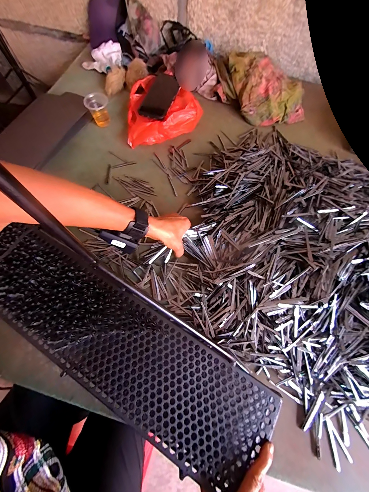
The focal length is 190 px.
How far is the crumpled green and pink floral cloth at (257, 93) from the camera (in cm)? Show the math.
Endpoints: (214, 90), (303, 90)
Actual size ≈ 27.0 cm
Size in pixels = 303 - 214 = 89 px
Distance = focal length · actual size / size in pixels = 190 · 27.0 / 89 = 57.6 cm
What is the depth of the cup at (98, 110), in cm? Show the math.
Endpoints: (88, 94), (107, 125)
Actual size ≈ 10.5 cm
Size in pixels = √((107 - 88)² + (125 - 94)²) = 36 px
Distance = focal length · actual size / size in pixels = 190 · 10.5 / 36 = 55.4 cm
